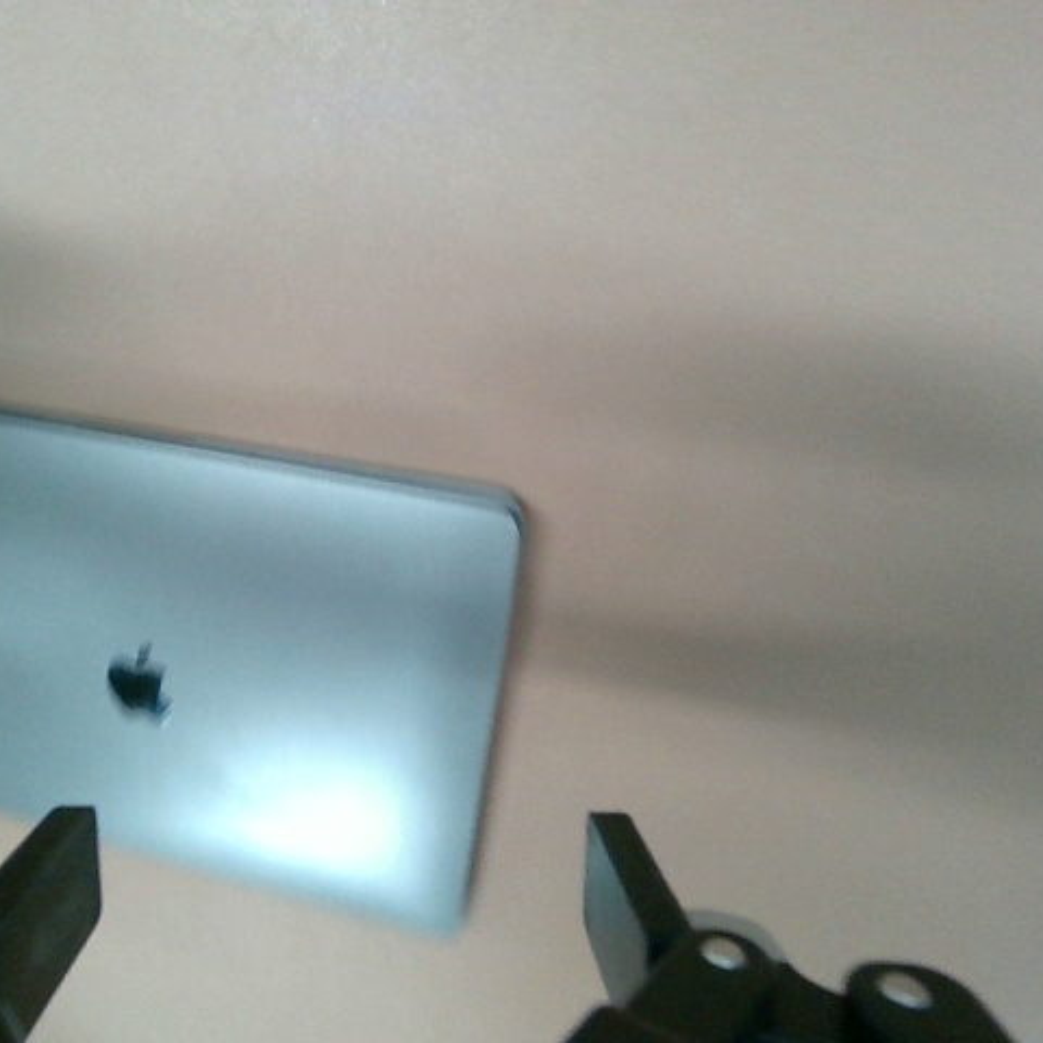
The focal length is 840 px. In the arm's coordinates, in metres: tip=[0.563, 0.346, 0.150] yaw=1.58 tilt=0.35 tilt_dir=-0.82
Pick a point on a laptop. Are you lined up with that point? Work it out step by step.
Laptop: at (229, 646)
Spot straight below the gripper: (478, 554)
Offset right in the picture ~ -0.100 m
Offset up in the picture ~ -0.049 m
Picture right, in the arm's axes = (cos(yaw), sin(yaw)) = (cos(1.58), sin(1.58)) = (-0.009, 1.000)
Picture up, in the arm's axes = (-sin(yaw), cos(yaw)) = (-1.000, -0.009)
Move = offset right * picture right + offset up * picture up = -0.100 * (-0.009, 1.000) + (-0.049) * (-1.000, -0.009) = (0.050, -0.100) m
New position = tip + move = (0.563, 0.346) + (0.050, -0.100) = (0.613, 0.246) m
Distance to move = sqrt(0.050**2 + (-0.100)**2) = 0.112 m
Lined up (within 0.02 m)? 0.112 >= 0.02, so no
